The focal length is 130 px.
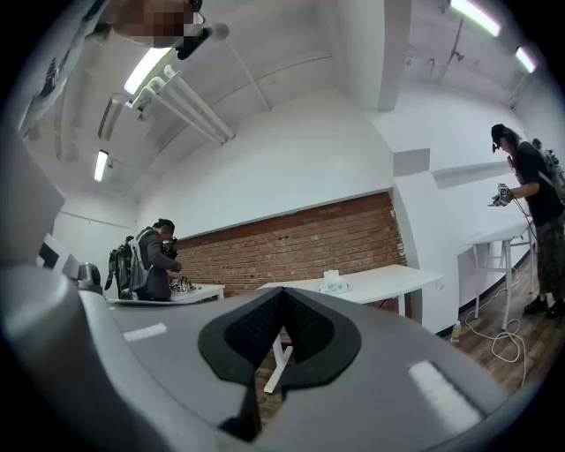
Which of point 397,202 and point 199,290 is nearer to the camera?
point 397,202

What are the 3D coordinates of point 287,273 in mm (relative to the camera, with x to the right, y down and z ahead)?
(31, 463, 1211)

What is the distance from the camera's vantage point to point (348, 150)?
41.56 inches

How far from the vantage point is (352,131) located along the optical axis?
1065 millimetres

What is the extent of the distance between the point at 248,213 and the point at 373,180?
1.186m

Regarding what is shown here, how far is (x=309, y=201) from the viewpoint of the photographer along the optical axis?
1.116 m

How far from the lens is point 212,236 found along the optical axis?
5.344 ft

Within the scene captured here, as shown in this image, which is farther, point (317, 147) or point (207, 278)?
point (207, 278)

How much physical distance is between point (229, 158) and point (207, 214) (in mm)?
791

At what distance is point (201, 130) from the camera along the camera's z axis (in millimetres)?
1420

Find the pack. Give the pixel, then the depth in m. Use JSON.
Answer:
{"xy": [332, 285], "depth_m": 0.640}

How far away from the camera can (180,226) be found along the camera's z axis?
1750 millimetres

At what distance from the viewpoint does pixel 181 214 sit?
5.858ft

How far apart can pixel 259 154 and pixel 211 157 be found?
92.3cm

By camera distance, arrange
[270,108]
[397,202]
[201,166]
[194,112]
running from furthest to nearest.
[201,166]
[270,108]
[194,112]
[397,202]

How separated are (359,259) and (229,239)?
4.567 ft

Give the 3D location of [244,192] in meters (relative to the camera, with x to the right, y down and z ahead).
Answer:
(-0.420, -0.337, 1.378)

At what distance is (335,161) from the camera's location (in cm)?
108.3
